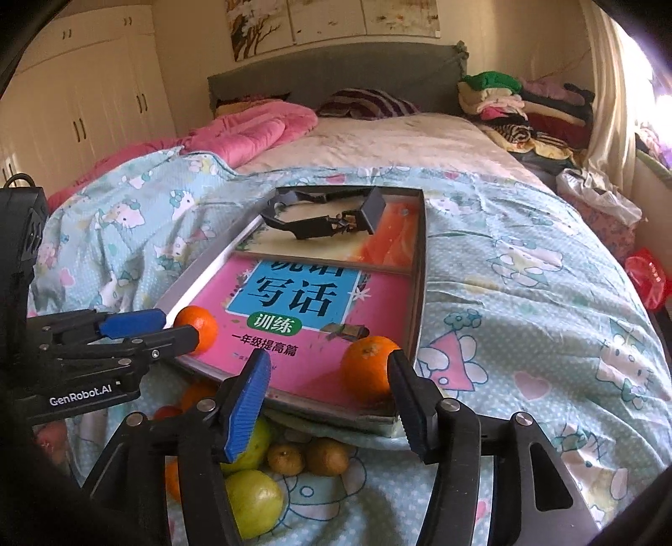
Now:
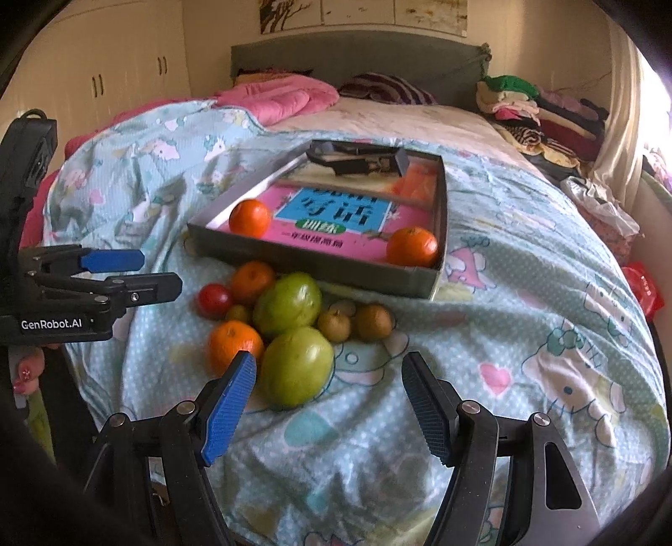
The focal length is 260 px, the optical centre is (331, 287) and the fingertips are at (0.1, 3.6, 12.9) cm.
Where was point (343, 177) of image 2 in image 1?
[306, 240]
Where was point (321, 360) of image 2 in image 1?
[267, 507]
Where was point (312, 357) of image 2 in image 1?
[257, 506]
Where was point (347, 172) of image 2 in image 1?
[308, 235]
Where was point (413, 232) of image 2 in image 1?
[367, 354]
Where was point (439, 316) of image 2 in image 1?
[403, 452]
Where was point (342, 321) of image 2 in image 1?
[291, 460]
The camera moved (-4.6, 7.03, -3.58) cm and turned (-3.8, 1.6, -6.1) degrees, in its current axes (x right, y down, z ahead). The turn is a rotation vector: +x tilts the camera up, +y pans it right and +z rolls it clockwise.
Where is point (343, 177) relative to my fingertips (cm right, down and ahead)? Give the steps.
In image 1: (306, 240)
Lens distortion: too large to triangulate
Depth ~ 31.9 cm
Right of the camera ~ 1.5 cm
Down from the camera ~ -14.5 cm
Offset = (right, down, depth) - fingertips = (1.5, -14.5, 31.9) - (0.1, 3.6, 12.9) = (1.4, -18.1, 19.0) cm
Between the fingers? no
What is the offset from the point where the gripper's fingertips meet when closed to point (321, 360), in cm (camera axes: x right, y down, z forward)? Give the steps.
In image 1: (267, 507)
Lens distortion: too large to triangulate
Depth ~ 14.4 cm
Right of the camera = (x - centre x) * depth / focal length = (321 - 331) * 14.4 / 260 = -0.6 cm
Down from the camera = (y - centre y) * depth / focal length = (360 - 287) * 14.4 / 260 = 4.0 cm
Offset = (right, down, depth) - fingertips = (-0.6, 4.0, 14.4) - (0.1, 3.6, 12.9) = (-0.7, 0.4, 1.5) cm
Between the fingers? maybe
